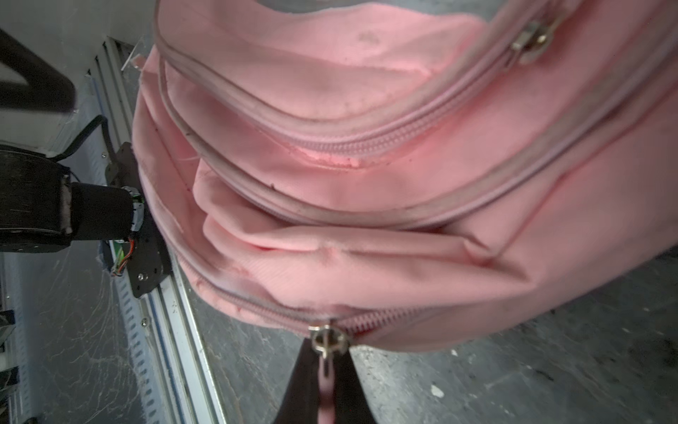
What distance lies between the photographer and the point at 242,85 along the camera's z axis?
0.118 m

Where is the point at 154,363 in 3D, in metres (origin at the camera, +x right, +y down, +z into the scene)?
(-0.206, 0.170, 0.285)

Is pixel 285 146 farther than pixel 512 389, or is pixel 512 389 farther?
pixel 512 389

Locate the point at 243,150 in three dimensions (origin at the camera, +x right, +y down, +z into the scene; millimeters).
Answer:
(-40, -27, 114)

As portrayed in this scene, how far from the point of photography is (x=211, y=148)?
117 mm

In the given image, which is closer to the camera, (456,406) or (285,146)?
(285,146)

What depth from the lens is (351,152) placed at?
0.094 metres

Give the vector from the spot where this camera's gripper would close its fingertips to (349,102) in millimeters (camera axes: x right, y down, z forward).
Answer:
(10, -91, 1)

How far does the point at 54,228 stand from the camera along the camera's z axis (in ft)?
0.740

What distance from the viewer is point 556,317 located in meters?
0.134

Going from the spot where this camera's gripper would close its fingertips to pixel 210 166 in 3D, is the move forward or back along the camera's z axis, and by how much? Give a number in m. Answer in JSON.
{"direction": "forward", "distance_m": 0.023}

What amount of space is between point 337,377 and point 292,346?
153 millimetres

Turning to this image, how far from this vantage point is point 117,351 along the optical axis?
0.320 m

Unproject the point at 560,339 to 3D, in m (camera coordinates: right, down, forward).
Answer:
(0.131, 0.067, 0.133)

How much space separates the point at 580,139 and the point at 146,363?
418 millimetres

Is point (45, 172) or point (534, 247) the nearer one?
point (534, 247)

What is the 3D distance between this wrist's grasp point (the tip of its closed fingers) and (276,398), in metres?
0.162

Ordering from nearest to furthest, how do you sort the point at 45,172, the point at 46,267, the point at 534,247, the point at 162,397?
the point at 534,247 < the point at 45,172 < the point at 162,397 < the point at 46,267

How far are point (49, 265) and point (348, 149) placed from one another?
0.636 m

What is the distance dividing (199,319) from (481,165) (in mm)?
291

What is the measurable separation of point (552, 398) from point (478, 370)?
0.035 metres

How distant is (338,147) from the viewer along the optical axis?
0.313ft

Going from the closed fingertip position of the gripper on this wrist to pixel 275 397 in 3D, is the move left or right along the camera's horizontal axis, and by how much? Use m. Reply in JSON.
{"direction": "left", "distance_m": 0.044}

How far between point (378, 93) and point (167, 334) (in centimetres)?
33.4

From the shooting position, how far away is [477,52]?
0.241ft

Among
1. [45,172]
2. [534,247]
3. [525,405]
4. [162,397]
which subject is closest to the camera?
[534,247]

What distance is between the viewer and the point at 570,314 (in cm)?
13.2
